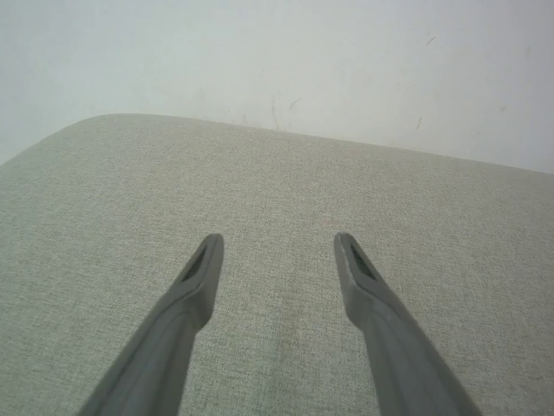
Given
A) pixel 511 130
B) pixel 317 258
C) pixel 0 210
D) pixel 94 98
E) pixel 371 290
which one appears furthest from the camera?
pixel 94 98

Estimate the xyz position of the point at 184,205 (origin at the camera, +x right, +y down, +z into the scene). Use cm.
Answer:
(-8.3, -0.2, 25.8)

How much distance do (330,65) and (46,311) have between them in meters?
0.504

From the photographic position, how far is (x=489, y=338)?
166 mm

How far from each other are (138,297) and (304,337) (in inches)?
4.40

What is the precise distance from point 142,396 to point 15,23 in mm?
831

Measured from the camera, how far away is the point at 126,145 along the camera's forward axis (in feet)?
1.177

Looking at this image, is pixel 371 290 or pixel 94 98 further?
pixel 94 98

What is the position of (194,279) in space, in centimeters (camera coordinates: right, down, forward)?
(-2.4, 2.1, 8.2)

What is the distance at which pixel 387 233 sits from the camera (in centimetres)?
23.6

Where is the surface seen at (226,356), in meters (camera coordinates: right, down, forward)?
(-0.029, 0.085, 0.158)

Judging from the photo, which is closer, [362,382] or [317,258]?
[362,382]

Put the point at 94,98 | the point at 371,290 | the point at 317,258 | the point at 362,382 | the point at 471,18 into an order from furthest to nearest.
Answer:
the point at 94,98, the point at 471,18, the point at 317,258, the point at 362,382, the point at 371,290

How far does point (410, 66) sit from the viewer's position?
18.20 inches

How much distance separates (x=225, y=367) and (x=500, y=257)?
0.751 ft

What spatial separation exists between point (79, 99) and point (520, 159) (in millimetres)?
931

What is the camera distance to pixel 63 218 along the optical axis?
0.247m

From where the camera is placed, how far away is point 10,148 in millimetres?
798

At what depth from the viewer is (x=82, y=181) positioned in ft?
0.957

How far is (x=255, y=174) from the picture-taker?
0.305m

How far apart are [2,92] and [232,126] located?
26.31 inches

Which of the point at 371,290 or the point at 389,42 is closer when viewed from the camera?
the point at 371,290

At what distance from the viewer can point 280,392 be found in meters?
0.144
